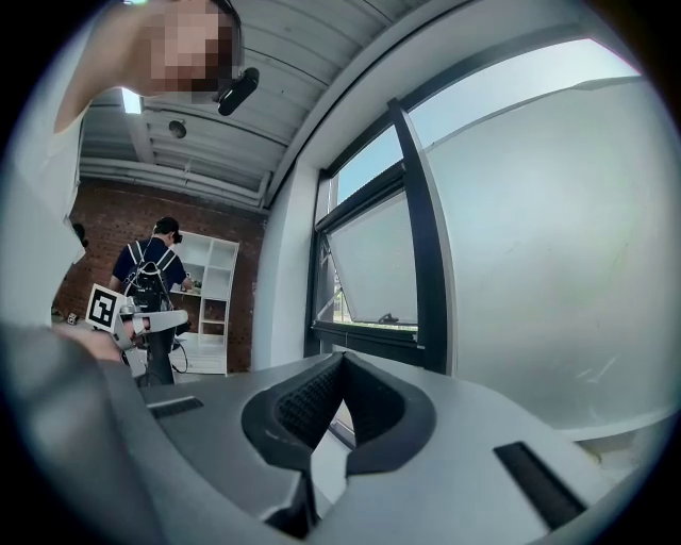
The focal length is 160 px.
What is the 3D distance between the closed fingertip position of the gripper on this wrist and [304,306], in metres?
1.121

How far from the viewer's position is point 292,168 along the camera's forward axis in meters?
1.545

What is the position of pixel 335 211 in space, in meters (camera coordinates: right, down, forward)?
(-0.060, -0.441, 1.098)

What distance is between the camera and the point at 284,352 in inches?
39.75

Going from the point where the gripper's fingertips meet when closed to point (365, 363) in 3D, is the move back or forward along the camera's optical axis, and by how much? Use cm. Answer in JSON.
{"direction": "back", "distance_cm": 1.8}

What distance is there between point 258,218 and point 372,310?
2.012 m

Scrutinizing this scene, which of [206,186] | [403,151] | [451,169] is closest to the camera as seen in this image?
[451,169]

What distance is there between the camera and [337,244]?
49.91 inches

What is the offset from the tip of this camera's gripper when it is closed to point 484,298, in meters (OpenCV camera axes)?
(0.473, 0.032, 0.322)

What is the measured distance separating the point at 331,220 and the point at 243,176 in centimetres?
169.9

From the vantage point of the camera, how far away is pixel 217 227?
5.571ft

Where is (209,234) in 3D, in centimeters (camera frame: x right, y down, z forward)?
(-168.1, -47.9, 162.3)

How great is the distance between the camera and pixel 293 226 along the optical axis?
1.208m

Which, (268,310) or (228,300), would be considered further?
(228,300)

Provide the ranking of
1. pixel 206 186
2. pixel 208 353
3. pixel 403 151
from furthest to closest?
pixel 206 186, pixel 208 353, pixel 403 151

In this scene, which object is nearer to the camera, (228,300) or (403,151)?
(403,151)

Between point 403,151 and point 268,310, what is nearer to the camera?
point 403,151

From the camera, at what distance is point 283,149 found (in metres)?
1.494

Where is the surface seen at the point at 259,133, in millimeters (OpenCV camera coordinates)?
(-885, -1454, 1237)

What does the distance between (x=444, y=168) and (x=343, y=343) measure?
3.320ft

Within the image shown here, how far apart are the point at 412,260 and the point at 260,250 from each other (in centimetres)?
195.7

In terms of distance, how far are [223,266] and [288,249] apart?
3.270 feet

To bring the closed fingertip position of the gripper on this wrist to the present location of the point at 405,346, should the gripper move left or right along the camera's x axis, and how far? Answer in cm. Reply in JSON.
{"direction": "right", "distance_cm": 23.8}

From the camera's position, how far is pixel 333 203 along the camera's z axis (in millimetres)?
1456

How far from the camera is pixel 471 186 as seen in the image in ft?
1.603

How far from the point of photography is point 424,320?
497mm

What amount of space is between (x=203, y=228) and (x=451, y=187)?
2.438 m
